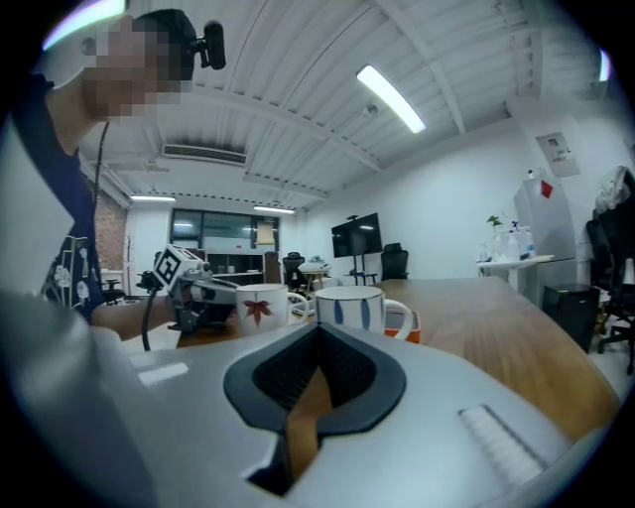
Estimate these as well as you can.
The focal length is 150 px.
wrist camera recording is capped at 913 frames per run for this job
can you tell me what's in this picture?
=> it's a fisheye view from a gripper over a wooden table with two decorated white mugs, with a person on the left and an office-like room behind.
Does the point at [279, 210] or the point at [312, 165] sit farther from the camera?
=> the point at [279, 210]
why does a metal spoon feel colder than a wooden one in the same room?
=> metal conducts heat away from your hand faster than wood does.
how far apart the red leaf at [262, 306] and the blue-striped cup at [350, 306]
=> about 0.11 meters
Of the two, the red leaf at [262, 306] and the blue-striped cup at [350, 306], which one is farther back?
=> the red leaf
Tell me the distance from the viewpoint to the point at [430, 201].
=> about 2.10 meters
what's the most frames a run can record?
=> each run is capped at 913 frames.
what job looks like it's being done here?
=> it looks like someone is using hand-held grippers to handle mugs on a table.
